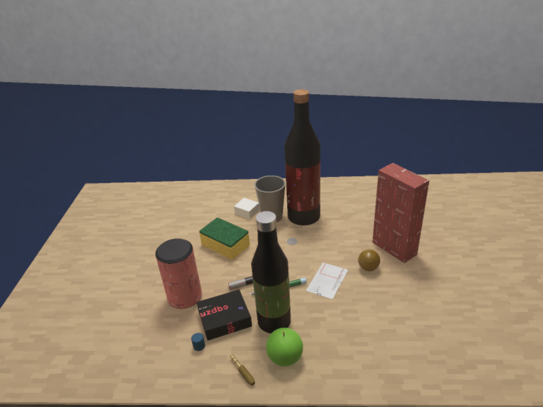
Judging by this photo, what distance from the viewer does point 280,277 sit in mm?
734

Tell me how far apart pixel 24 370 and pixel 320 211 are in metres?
0.652

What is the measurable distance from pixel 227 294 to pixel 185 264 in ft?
0.335

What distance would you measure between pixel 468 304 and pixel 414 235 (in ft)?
0.514

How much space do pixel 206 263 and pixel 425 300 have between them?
436mm

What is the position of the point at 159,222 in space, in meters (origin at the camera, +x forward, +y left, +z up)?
(1.089, 0.264, -0.044)

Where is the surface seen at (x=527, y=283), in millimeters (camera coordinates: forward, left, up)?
(865, -478, -149)

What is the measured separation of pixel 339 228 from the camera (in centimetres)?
102.9

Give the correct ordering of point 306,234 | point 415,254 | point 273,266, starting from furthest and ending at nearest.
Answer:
point 306,234
point 415,254
point 273,266

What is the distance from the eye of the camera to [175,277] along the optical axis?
0.810 meters

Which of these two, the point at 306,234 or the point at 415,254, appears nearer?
the point at 415,254

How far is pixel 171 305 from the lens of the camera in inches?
33.96

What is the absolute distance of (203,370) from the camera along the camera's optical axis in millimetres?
752

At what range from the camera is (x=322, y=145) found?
2.897m

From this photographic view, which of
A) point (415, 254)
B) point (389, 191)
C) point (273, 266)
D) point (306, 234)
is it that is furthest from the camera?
point (306, 234)

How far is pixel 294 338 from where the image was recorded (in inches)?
28.73

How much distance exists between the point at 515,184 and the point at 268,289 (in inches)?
29.06

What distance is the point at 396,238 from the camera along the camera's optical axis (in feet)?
3.004

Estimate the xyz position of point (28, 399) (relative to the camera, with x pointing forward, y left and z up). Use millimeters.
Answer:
(727, 381, -308)

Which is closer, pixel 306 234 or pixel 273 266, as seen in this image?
pixel 273 266

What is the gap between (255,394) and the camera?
27.98 inches

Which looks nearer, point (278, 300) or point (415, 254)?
point (278, 300)

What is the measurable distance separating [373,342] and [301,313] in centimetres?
13.7
